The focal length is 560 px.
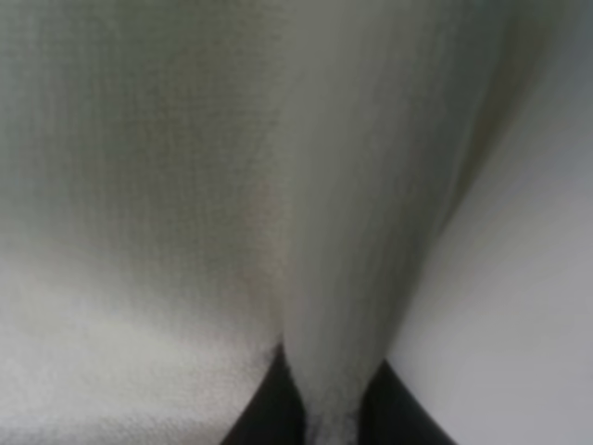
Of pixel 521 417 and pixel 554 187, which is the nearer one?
pixel 554 187

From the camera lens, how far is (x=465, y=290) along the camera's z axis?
0.373ft

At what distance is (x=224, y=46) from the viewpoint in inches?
3.57

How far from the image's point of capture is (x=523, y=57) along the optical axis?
94 millimetres

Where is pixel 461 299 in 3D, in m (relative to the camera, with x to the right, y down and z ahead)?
(0.034, 0.016, 0.114)

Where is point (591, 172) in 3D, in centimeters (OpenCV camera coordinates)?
(5.4, -0.8, 10.4)

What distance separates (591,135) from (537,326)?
41 millimetres

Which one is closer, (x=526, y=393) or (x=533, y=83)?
(x=533, y=83)

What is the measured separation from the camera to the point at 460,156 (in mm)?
102

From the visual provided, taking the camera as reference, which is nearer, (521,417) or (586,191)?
(586,191)

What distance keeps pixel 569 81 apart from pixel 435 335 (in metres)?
0.055

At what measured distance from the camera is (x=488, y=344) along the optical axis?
12.0cm

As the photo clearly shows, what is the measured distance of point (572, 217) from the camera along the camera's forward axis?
0.352 ft

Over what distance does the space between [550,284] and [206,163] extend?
7.2cm

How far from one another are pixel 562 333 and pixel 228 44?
89mm

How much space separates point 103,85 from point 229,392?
7.0 centimetres

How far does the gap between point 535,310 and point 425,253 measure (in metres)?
0.027

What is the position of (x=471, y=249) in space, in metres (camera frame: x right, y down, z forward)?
(0.034, 0.006, 0.110)

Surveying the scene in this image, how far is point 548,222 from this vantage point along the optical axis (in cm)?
10.7

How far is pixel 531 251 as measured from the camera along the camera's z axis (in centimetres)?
11.0

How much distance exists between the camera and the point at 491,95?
97mm
